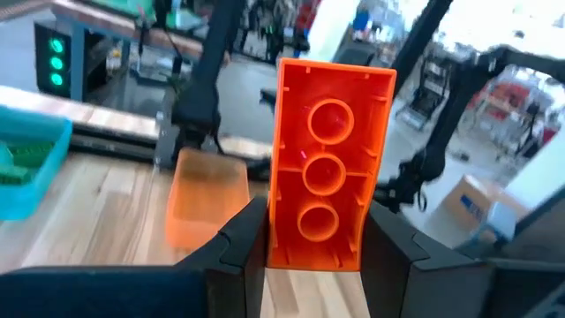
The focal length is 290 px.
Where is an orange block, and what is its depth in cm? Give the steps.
Pixel: (330, 190)
Edge pixels: (321, 270), (337, 64)
Size in pixels = sqrt((337 - 321)**2 + (270 - 64)**2) = 207 px
True size ~ 6.6 cm
Distance = focal length * true size / size in pixels = 290 * 6.6 / 207 = 9.2 cm
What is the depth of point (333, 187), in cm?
8.9
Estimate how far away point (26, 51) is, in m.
2.493
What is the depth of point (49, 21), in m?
1.957
